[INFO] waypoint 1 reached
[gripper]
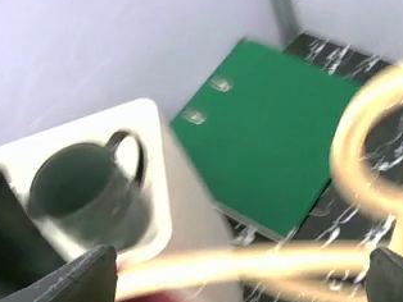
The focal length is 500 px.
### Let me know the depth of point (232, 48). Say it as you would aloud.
ninety-five centimetres

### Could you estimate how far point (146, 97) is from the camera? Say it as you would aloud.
eighty-seven centimetres

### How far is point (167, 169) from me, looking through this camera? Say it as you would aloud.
fifty-four centimetres

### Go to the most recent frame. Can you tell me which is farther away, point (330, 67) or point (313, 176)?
point (330, 67)

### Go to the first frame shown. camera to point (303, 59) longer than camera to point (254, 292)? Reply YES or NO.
YES

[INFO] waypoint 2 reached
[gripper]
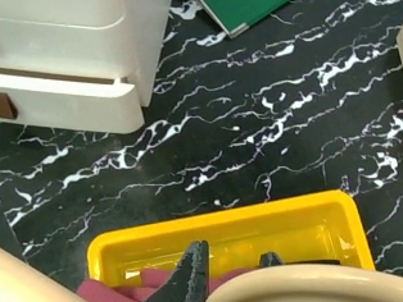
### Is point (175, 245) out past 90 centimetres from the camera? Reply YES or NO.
NO

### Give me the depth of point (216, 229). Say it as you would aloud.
forty-seven centimetres

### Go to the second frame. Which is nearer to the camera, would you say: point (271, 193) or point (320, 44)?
point (271, 193)

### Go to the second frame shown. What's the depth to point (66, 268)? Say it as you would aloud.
fifty centimetres

